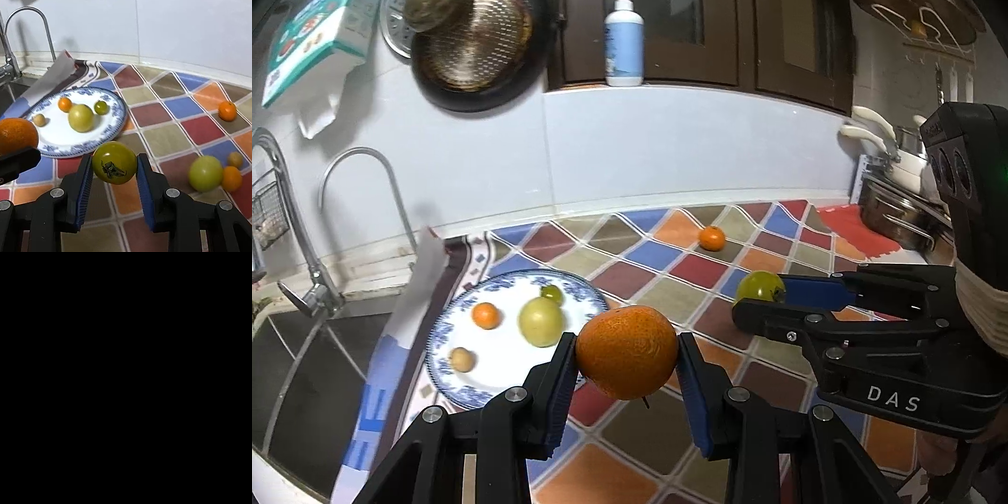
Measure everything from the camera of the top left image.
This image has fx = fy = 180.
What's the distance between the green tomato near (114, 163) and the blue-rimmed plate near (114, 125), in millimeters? That's roughly 217 millimeters.
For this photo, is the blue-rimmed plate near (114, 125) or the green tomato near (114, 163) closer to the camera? The closer one is the green tomato.
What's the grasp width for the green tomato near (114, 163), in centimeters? I'd put it at 3.0 centimeters.
